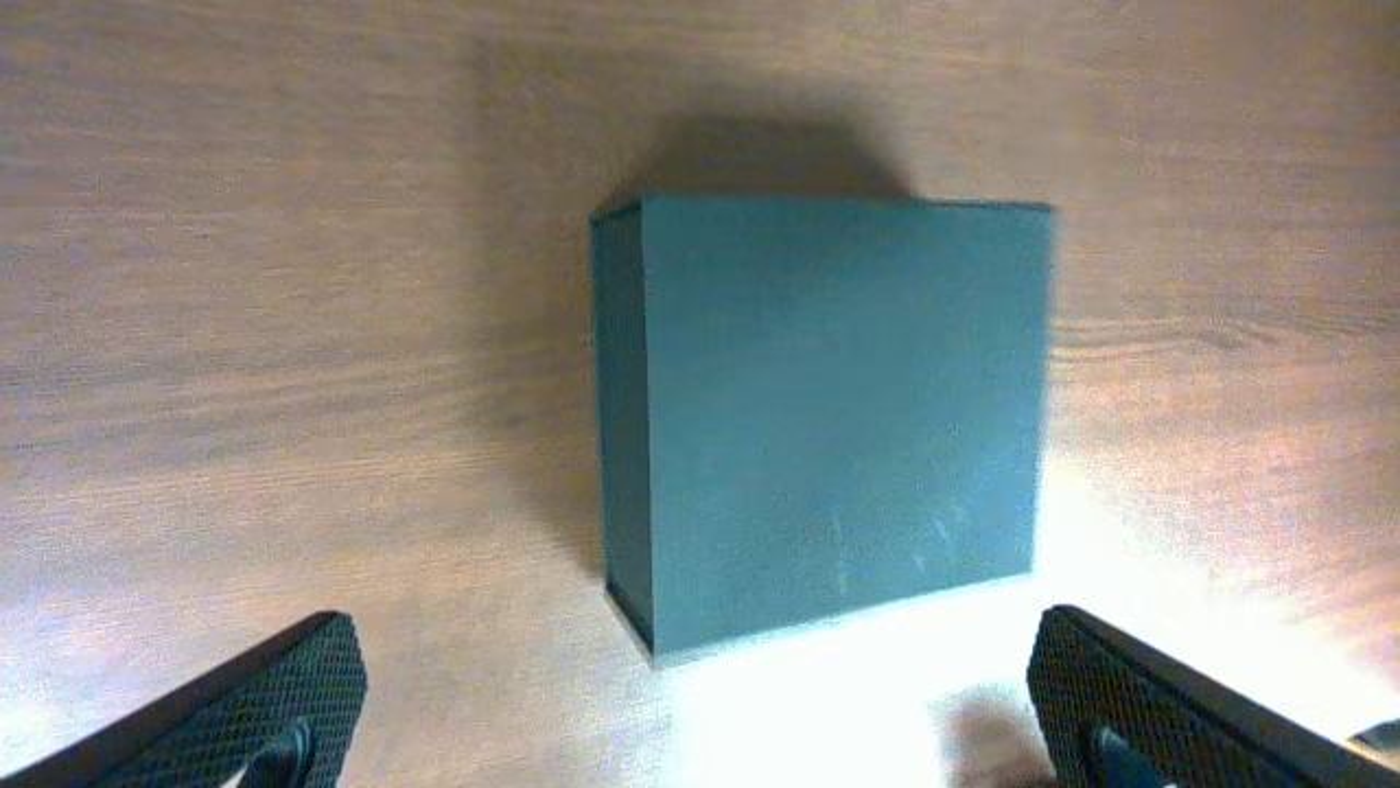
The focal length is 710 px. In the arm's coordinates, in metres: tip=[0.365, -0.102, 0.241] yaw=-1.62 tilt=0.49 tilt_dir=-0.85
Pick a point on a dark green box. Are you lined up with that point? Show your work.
Dark green box: at (819, 327)
Spot straight below the gripper: (501, 404)
Gap right in the picture: about 0.118 m
Gap up in the picture: about 0.039 m
Picture right, in the arm's axes = (cos(yaw), sin(yaw)) = (cos(-1.62), sin(-1.62)) = (-0.049, -0.999)
Picture up, in the arm's axes = (-sin(yaw), cos(yaw)) = (0.999, -0.049)
Move = gap right * picture right + gap up * picture up = 0.118 * (-0.049, -0.999) + 0.039 * (0.999, -0.049) = (0.033, -0.120) m
Goal = tip + move = (0.365, -0.102) + (0.033, -0.120) = (0.398, -0.222) m
Length of the move = sqrt(0.033^2 + (-0.120)^2) = 0.124 m
Lined up (within 0.02 m)? 0.124 >= 0.02, so no
